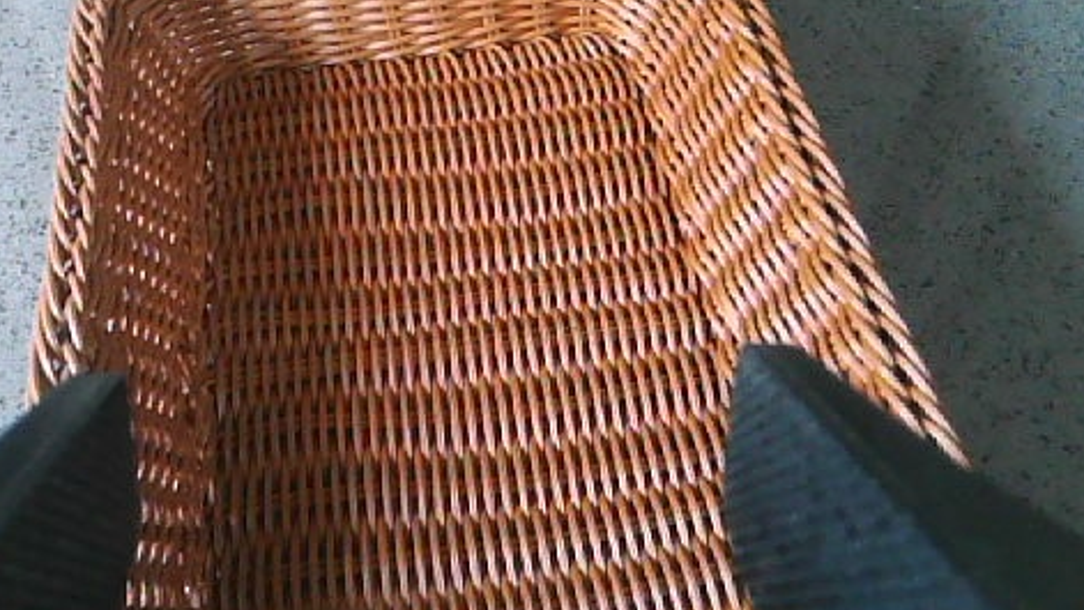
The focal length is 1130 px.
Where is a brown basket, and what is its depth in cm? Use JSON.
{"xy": [445, 180], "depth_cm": 42.3}
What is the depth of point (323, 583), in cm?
33.5
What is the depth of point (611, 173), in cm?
42.1
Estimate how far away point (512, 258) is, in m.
0.40
